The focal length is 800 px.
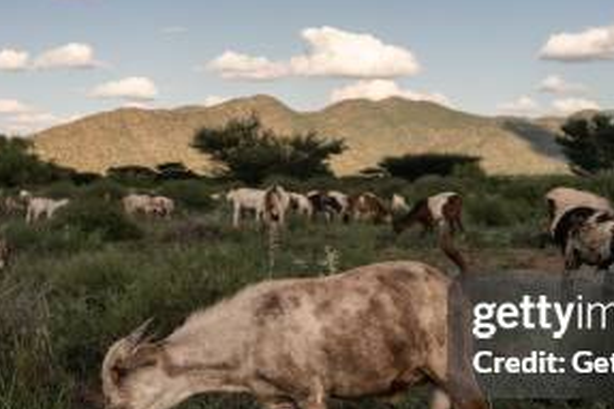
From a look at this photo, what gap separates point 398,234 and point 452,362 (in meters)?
16.9

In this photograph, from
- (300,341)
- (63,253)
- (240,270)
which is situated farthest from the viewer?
(63,253)

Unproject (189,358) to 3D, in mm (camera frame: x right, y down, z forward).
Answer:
(-642, 844, 4397)

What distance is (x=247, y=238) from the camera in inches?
809

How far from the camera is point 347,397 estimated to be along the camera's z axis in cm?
437

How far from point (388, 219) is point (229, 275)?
18.4 meters

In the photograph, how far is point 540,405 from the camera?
5.41m

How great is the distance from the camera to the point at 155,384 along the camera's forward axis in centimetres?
444

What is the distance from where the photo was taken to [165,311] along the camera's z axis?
8154mm

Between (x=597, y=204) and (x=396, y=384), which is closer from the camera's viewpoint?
(x=396, y=384)

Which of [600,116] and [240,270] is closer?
[240,270]

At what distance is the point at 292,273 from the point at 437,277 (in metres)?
8.80

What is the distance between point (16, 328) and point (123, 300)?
4.67 ft

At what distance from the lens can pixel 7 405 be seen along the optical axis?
4721 millimetres

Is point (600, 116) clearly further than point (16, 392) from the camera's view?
Yes

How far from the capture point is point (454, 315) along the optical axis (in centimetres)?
438

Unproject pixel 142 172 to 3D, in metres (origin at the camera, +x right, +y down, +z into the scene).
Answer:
(-14.27, -2.78, 69.46)

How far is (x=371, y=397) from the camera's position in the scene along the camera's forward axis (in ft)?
14.6

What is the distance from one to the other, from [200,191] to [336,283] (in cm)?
3279

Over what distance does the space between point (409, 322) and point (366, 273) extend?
369mm

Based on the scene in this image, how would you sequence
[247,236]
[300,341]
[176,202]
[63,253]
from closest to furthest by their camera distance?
[300,341], [63,253], [247,236], [176,202]

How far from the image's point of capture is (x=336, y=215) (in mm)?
26963

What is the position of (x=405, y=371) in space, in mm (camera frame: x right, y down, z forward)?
(534, 902, 4306)
